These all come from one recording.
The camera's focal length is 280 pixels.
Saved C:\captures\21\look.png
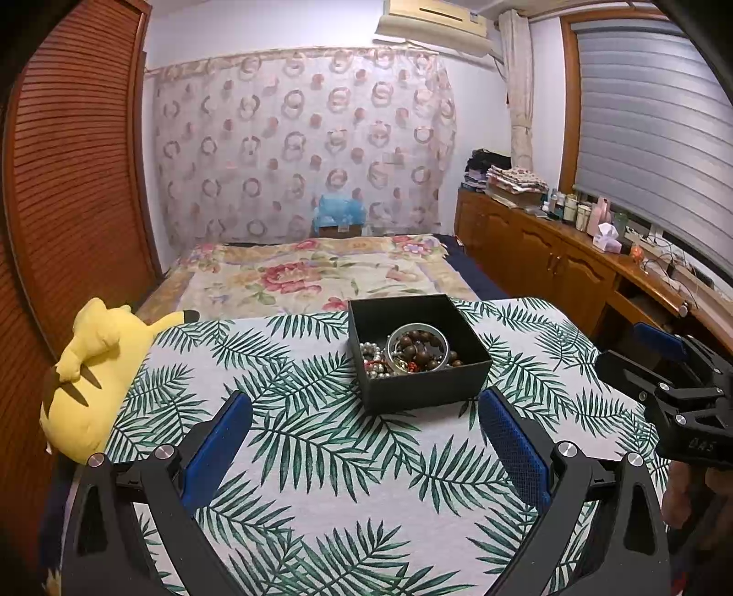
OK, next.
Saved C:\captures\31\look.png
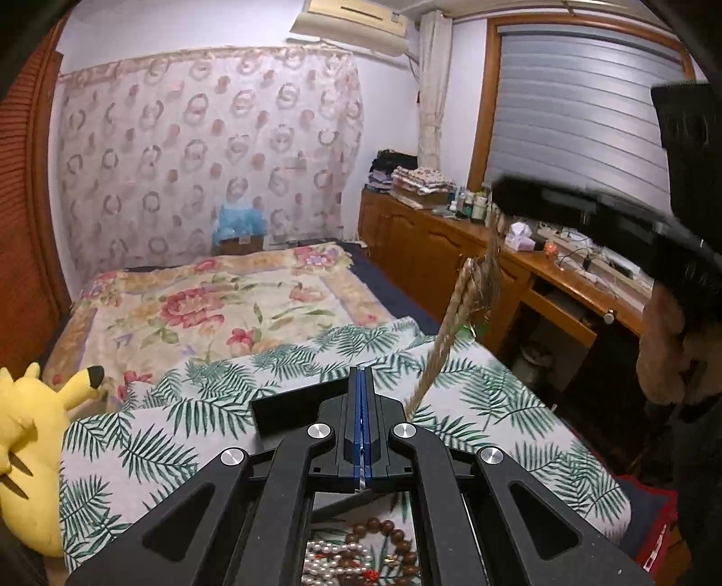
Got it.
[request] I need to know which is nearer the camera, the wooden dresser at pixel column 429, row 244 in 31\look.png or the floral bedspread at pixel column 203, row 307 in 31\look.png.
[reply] floral bedspread
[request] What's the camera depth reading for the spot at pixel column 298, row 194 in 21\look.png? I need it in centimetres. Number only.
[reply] 190.8
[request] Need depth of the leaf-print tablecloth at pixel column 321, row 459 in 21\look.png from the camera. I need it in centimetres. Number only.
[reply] 22.6
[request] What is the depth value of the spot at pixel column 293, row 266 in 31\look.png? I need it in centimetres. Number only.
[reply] 128.6
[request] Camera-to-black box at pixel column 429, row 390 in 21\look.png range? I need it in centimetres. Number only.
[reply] 25.9
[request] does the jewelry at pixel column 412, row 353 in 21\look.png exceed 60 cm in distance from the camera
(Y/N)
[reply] N
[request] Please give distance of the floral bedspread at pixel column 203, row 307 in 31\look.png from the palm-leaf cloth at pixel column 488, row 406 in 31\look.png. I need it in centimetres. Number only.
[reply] 97.3
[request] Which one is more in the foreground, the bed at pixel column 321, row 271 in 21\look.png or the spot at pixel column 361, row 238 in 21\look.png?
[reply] bed at pixel column 321, row 271 in 21\look.png
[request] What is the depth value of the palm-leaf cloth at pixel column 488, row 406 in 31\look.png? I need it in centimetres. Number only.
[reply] 35.3
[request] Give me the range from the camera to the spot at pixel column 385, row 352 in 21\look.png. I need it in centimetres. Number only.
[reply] 30.8
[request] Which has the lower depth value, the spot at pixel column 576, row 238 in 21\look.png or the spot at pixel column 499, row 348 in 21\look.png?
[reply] spot at pixel column 499, row 348 in 21\look.png
